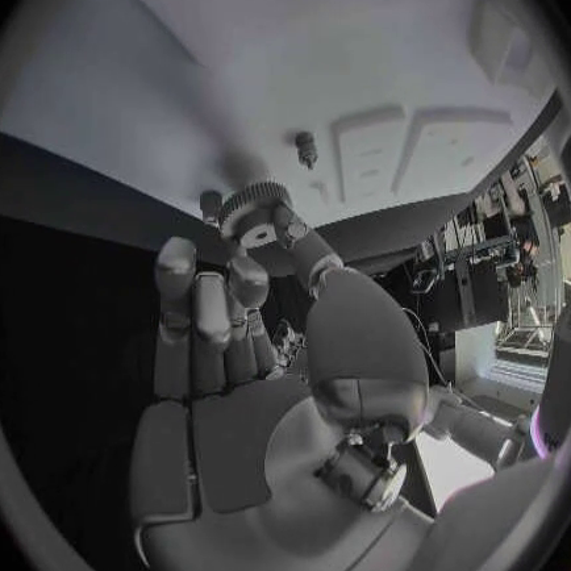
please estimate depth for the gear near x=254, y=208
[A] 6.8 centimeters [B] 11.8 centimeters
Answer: B
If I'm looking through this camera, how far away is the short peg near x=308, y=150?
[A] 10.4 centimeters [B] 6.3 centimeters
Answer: A
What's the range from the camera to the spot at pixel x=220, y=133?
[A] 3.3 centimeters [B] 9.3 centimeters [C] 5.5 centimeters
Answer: B
